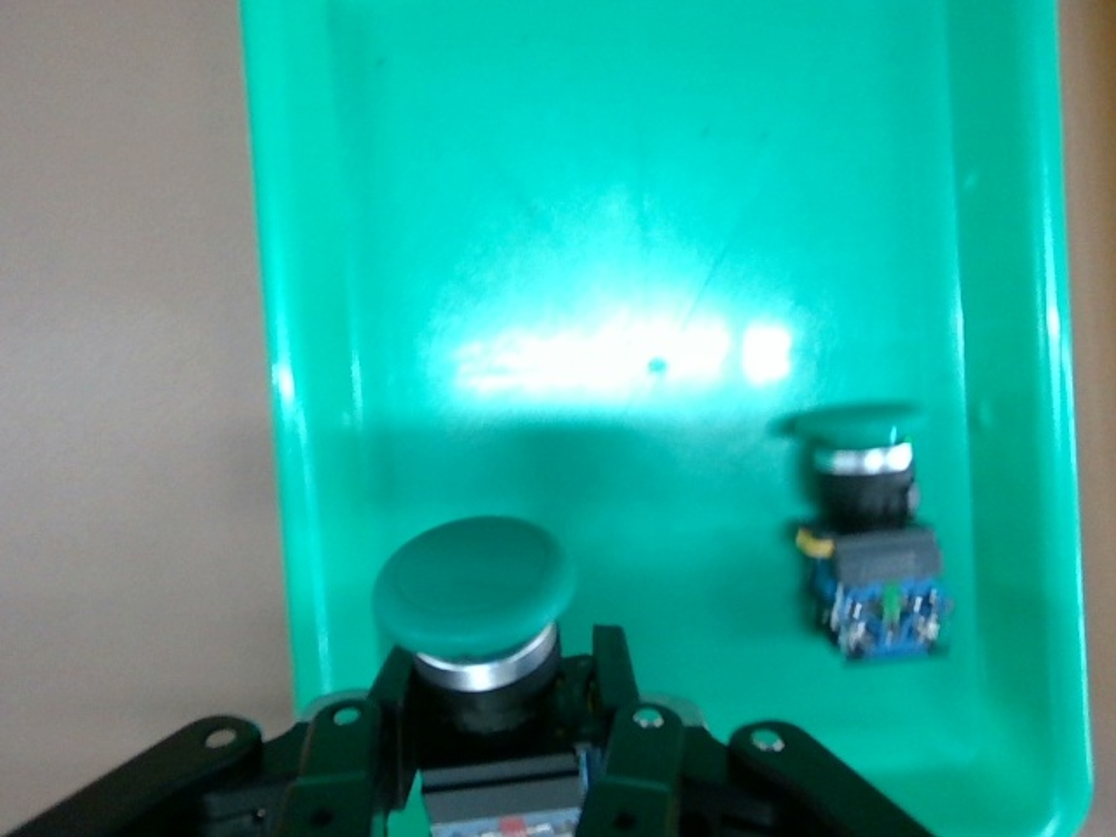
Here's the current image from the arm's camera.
If the green-capped button @ (858, 426) gets towed away from the middle of the image, which side goes first, right or left?
right
If a caption for this image read 'the green button @ (466, 592) is on the right, the green-capped button @ (858, 426) is on the left', would the caption contain an error?
yes
Raising the minimum range of a depth filter until one of the green button @ (466, 592) or the green-capped button @ (858, 426) is dropped, which goes first?
the green button
Which of the green-capped button @ (858, 426) or the green button @ (466, 592) could the wrist camera touch with a shorter straight move?
the green button
